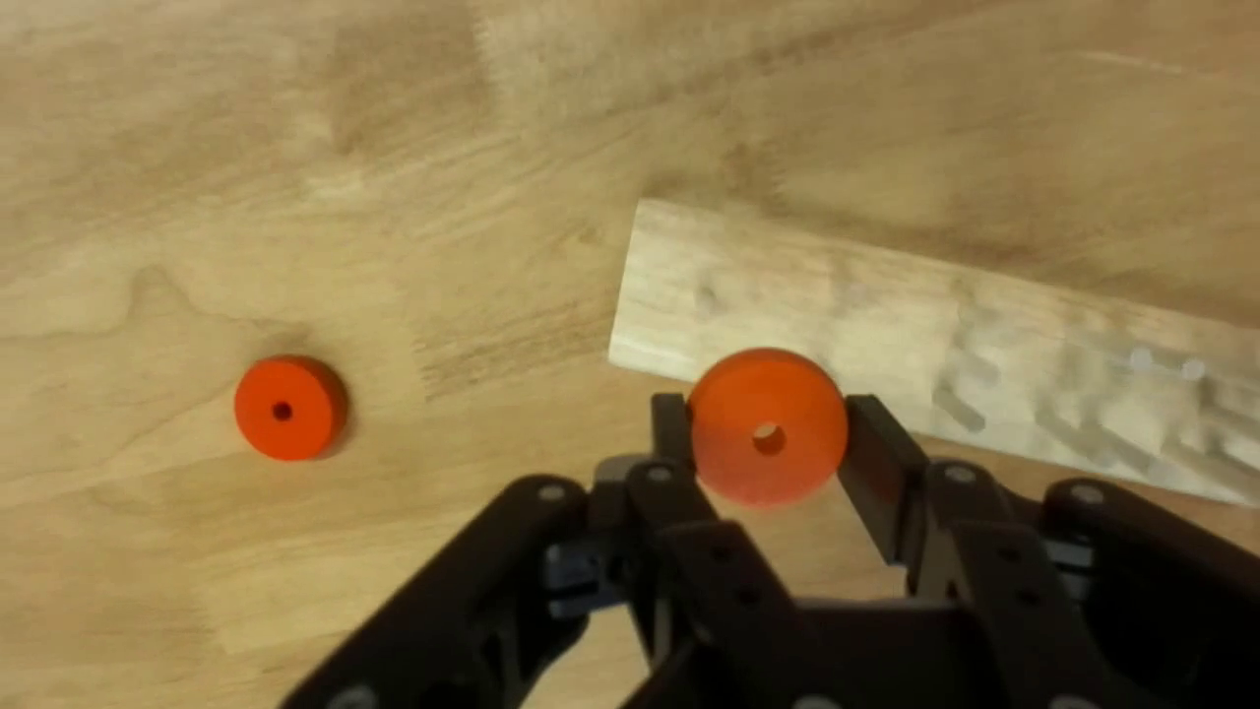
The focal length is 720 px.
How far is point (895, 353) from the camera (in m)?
0.230
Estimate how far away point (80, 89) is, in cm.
24.2
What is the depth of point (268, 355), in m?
0.257
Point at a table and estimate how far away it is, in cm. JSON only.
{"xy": [148, 592], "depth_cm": 27.9}
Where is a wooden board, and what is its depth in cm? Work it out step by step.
Location: (886, 340)
Opposite edges: (930, 435), (967, 267)
Size in pixels = sqrt((967 - 930)**2 + (435 - 267)**2) = 172 px
Actual size ~ 5.5 cm
Distance from the camera = focal length * actual size / size in pixels = 720 * 5.5 / 172 = 23.0 cm
